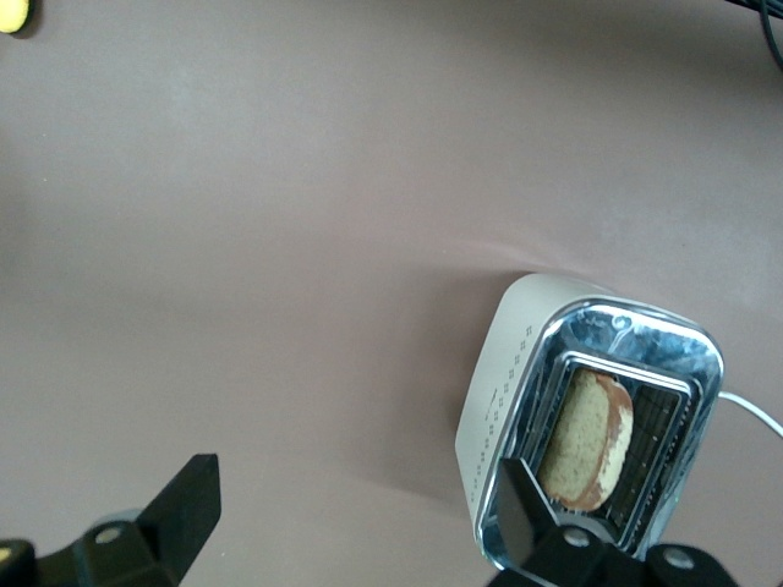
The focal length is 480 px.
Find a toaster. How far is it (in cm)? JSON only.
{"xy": [508, 380], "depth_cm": 40.2}
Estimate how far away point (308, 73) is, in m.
0.500
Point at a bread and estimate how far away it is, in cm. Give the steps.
Position in the image: (587, 442)
Edges: (565, 507), (614, 380)
Size in the image = sqrt((614 - 565)^2 + (507 - 380)^2) = 136 px
Physical size: about 10.2 cm
Distance from the camera = focal length * physical size / size in the image = 480 * 10.2 / 136 = 36.0 cm
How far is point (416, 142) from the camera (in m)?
0.510
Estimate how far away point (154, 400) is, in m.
0.563
